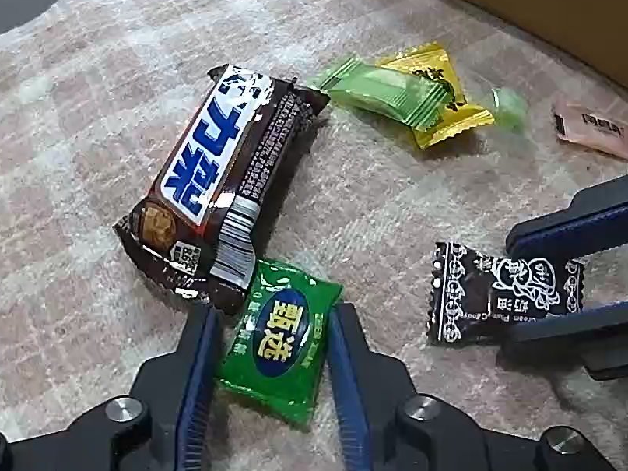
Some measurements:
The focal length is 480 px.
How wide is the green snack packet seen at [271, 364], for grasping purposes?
Approx. 2.2 cm
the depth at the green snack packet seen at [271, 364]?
Approx. 11.2 cm
